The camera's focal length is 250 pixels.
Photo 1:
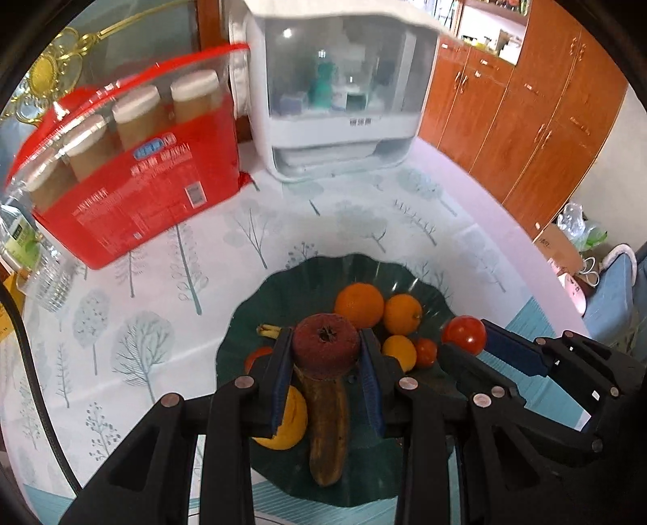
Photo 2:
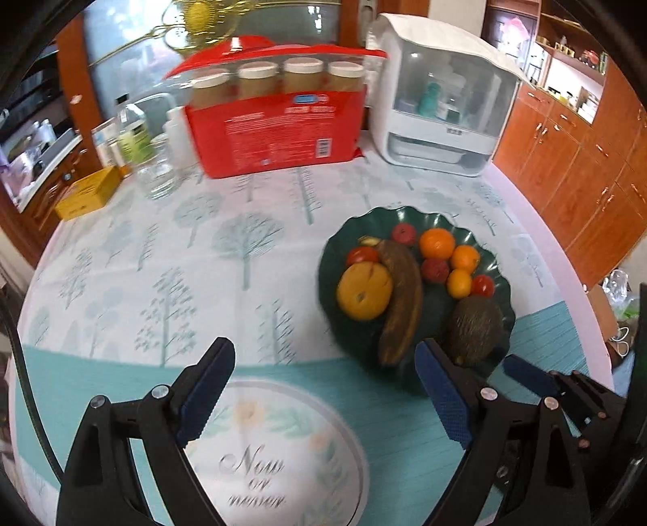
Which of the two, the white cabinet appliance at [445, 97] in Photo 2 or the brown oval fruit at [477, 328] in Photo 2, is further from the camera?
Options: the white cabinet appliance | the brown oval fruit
the white cabinet appliance
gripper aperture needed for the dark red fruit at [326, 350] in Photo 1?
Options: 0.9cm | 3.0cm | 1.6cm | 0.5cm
3.0cm
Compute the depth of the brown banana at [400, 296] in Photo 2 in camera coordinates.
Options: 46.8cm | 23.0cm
23.0cm
